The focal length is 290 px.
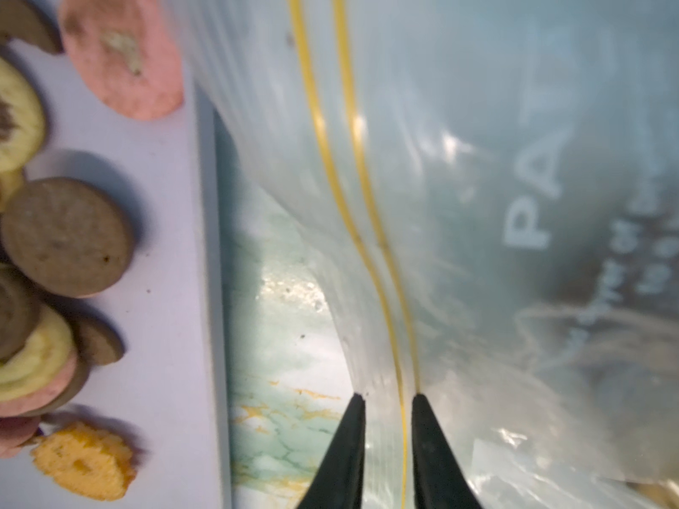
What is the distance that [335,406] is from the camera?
117 millimetres

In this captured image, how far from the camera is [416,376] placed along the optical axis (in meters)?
0.103

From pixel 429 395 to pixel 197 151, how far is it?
10.8cm

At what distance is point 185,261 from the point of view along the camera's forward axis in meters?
0.104

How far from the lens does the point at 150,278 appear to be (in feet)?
0.359

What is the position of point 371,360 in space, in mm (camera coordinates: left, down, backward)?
(-12, 36, -104)

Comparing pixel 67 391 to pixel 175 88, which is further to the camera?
pixel 67 391

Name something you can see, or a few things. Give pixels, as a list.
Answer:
- ziploc bag [529, 176]

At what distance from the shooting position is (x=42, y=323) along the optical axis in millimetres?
107

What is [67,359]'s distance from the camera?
11.2 centimetres

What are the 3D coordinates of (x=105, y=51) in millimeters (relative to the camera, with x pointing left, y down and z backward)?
(59, -49, -82)

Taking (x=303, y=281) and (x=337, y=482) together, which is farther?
(x=303, y=281)

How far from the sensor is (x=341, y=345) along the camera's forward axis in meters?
0.106

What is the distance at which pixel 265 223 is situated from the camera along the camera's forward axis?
94 millimetres

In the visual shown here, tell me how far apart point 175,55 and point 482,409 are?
0.141 meters

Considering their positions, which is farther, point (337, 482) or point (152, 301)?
point (152, 301)

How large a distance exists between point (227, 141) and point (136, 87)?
0.024 m

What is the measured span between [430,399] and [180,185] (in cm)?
11.0
